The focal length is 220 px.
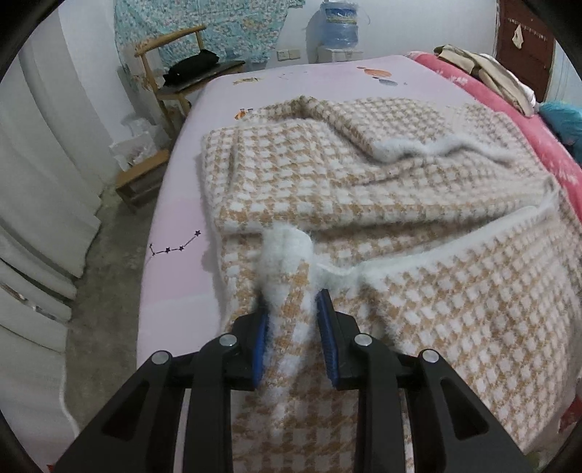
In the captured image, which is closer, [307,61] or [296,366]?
[296,366]

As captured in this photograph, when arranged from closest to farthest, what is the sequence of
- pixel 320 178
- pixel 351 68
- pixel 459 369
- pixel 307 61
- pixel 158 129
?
pixel 459 369 → pixel 320 178 → pixel 351 68 → pixel 158 129 → pixel 307 61

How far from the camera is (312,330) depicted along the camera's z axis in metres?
0.093

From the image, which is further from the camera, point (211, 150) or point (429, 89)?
point (429, 89)

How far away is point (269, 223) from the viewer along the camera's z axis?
114 millimetres

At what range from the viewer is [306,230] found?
0.118 m

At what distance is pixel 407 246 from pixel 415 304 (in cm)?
3.6

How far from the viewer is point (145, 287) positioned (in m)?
0.142

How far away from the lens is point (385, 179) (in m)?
0.136

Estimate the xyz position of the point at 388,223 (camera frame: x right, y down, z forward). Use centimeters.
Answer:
(5.4, -1.2, 11.5)

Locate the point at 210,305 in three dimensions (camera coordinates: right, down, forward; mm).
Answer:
(-50, 38, 129)

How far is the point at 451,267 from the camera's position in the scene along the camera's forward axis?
3.94 inches

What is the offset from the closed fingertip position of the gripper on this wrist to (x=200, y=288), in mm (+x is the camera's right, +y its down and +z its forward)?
(-58, -6, 5)

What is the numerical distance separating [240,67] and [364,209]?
1.069 m

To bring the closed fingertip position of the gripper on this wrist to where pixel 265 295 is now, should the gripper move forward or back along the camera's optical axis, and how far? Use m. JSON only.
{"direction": "back", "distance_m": 0.033}

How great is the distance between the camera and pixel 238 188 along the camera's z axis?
0.430 ft

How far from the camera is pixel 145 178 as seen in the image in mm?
795

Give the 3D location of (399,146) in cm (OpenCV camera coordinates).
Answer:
(7.7, -7.0, 13.4)

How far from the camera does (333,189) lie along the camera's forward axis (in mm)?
127

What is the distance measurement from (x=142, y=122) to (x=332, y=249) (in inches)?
61.09

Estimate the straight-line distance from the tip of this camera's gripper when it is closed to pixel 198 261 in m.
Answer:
0.070

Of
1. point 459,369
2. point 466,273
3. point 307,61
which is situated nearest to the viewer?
point 459,369

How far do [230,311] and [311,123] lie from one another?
148mm

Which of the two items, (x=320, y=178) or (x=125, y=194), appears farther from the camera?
(x=125, y=194)

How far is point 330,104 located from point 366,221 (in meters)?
0.130

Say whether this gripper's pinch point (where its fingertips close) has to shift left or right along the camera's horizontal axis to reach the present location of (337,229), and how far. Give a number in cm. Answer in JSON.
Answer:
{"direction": "right", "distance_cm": 2.5}

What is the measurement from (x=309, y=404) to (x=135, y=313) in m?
0.756
